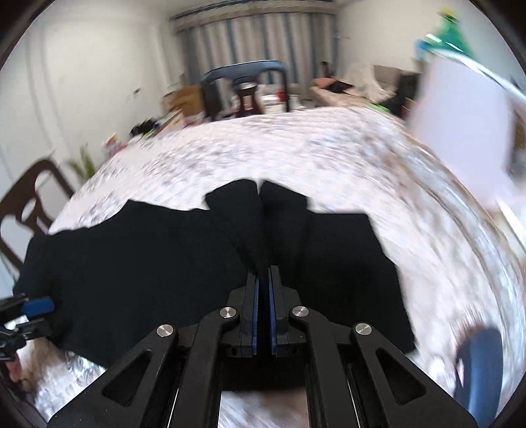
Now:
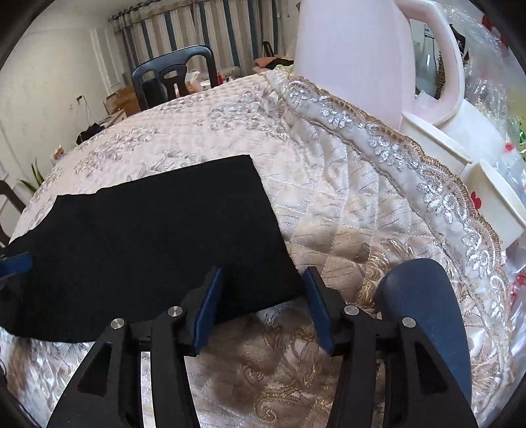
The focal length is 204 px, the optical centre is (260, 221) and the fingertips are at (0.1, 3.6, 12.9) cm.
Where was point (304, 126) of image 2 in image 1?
[419, 192]
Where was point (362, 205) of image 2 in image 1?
[456, 276]
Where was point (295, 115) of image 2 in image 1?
[411, 178]
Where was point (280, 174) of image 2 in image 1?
[399, 237]
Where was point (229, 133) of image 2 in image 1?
[339, 176]
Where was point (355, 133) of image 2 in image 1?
[465, 216]
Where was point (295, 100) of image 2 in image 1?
[417, 167]
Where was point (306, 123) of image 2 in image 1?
[421, 190]
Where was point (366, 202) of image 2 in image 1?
[460, 273]
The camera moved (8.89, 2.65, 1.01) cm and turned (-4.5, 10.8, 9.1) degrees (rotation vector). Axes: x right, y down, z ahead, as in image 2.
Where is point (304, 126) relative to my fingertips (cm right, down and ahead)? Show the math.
Match in image 1: (419, 192)
Lens distortion: too large to triangulate
Estimated depth ≈ 19.1 cm
Right of the camera ≈ 4.5 cm
Down from the camera ≈ -9.9 cm
Offset = (right, down, depth) - fingertips = (4.5, -9.9, 19.1) - (0.1, 3.6, 12.9) = (4.4, -13.5, 6.2) cm
Is that point where the fingertips would close? no
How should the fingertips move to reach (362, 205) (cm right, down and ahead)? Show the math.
Match in image 1: (456, 276)
Lens distortion: too large to triangulate
Estimated depth ≈ 14.8 cm
Right of the camera ≈ 8.1 cm
Down from the camera ≈ -1.3 cm
Offset = (right, down, depth) - fingertips = (8.1, -1.3, 14.8) - (0.1, 3.6, 12.9) = (8.0, -4.9, 1.9) cm
Is that point where the fingertips would close? no
